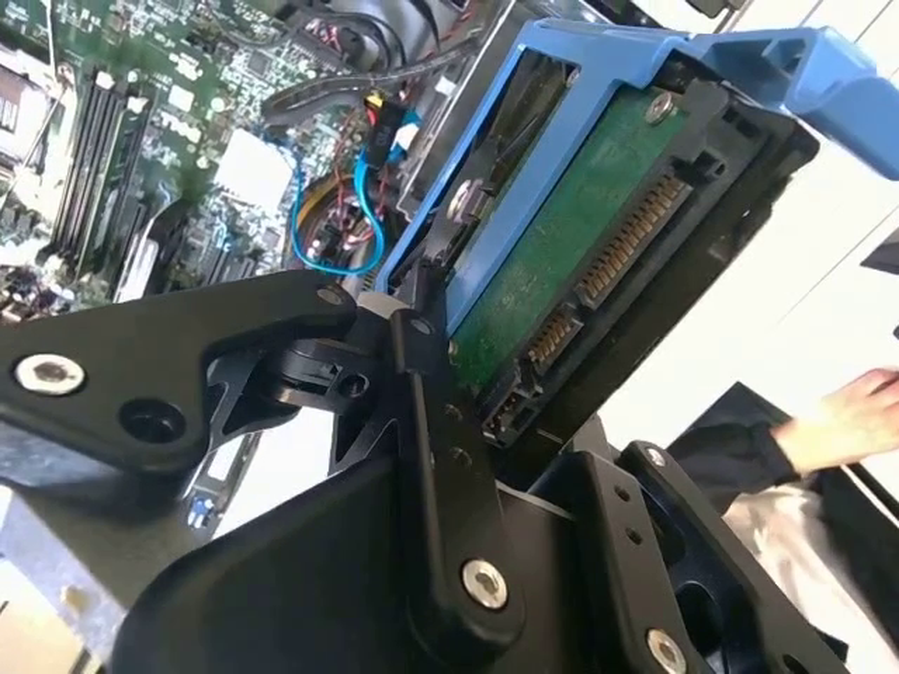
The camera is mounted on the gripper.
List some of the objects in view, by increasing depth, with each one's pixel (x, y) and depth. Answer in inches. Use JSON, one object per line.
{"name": "blue cable", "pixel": [360, 179], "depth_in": 11.4}
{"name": "green computer motherboard", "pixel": [201, 84], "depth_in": 14.1}

